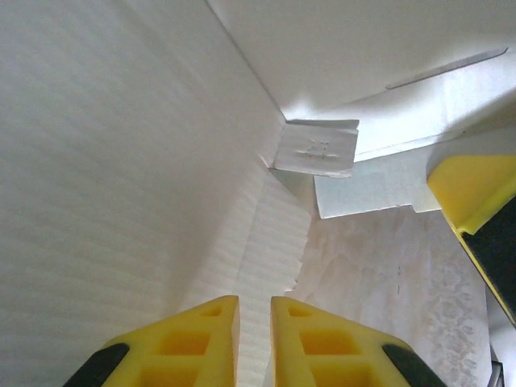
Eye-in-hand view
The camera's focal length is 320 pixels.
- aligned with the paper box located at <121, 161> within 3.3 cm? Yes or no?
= no
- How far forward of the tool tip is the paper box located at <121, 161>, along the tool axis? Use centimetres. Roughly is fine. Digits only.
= 2
